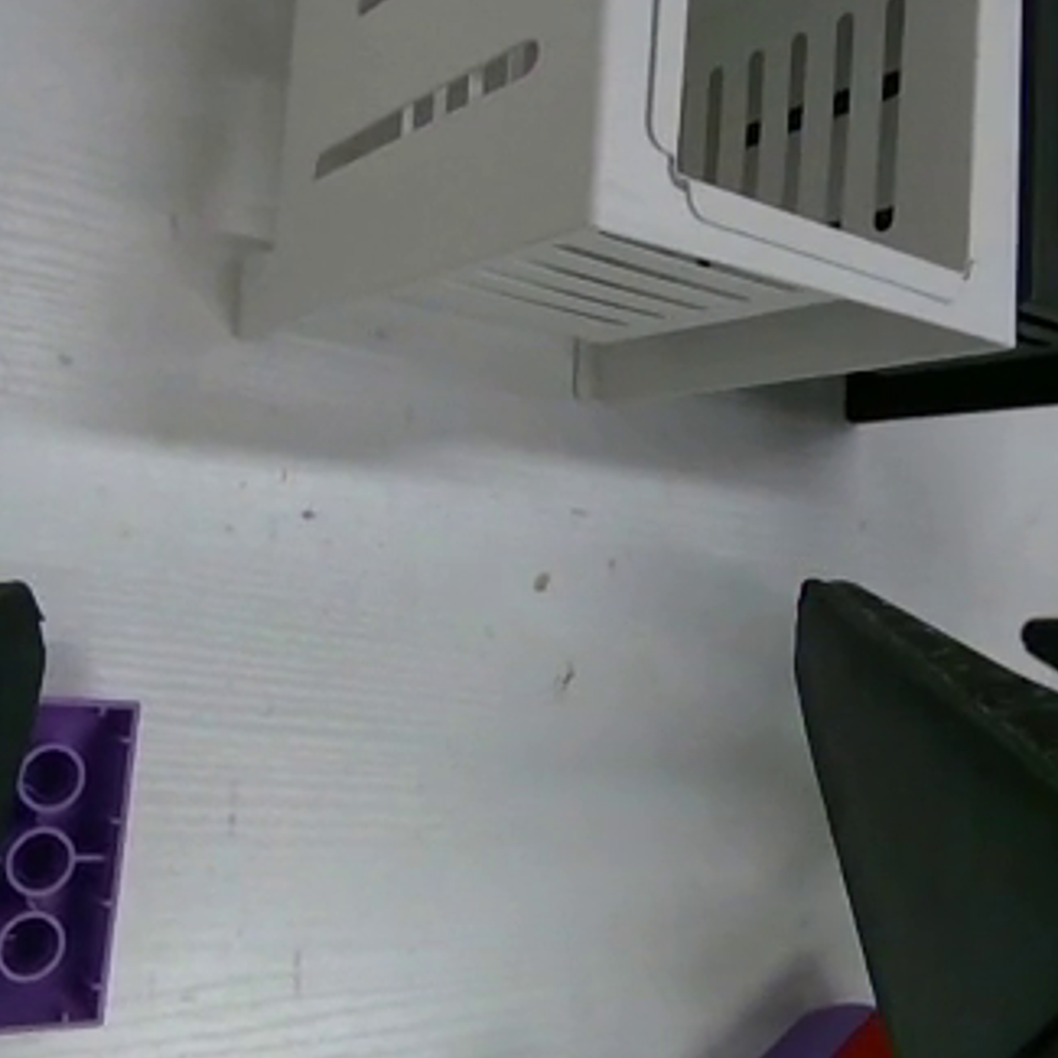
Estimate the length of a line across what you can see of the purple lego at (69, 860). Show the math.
Physical size: about 6.3 cm
Opposite edges: (22, 1026), (115, 704)
Size in pixels = sqrt((115 - 22)^2 + (1026 - 704)^2) = 335 px
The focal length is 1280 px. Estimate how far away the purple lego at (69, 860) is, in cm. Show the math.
Depth = focal length * physical size / size in pixels = 1280 * 6.3 / 335 = 24.1 cm
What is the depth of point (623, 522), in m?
0.356
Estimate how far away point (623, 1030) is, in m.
0.348
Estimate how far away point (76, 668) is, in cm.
27.2
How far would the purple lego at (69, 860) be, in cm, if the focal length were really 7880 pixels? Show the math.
Depth = focal length * physical size / size in pixels = 7880 * 6.3 / 335 = 148.2 cm
